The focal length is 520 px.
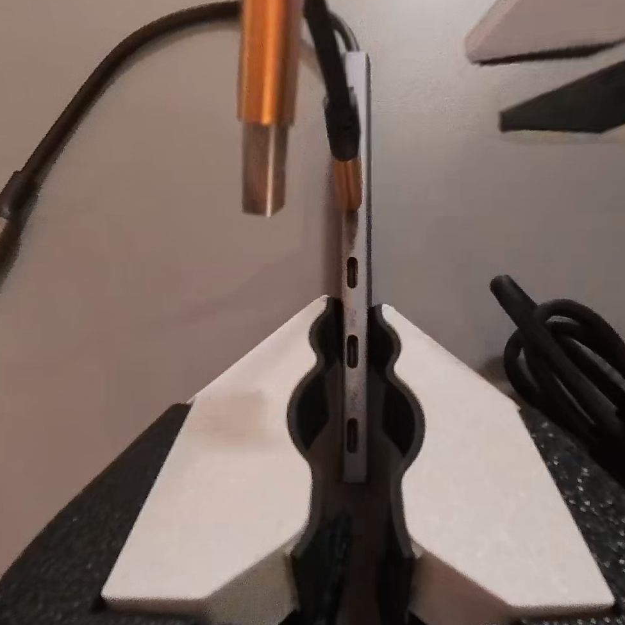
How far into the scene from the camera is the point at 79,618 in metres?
0.06

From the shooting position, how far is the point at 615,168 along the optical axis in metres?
0.16

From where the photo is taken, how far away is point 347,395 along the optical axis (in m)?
0.14

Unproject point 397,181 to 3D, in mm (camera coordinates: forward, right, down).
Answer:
(169, 28, -41)

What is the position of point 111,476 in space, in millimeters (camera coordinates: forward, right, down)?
(81, -31, 26)

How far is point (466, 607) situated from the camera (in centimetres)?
6.2

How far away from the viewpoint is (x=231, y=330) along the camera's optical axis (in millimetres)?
158

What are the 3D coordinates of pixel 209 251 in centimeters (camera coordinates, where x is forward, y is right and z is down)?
(16.6, -3.1, -1.8)

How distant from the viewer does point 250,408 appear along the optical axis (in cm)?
9.5

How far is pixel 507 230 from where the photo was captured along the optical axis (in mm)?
161

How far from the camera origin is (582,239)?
15.8cm

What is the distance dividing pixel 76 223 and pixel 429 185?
11.2 centimetres

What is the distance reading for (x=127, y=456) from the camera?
0.09m
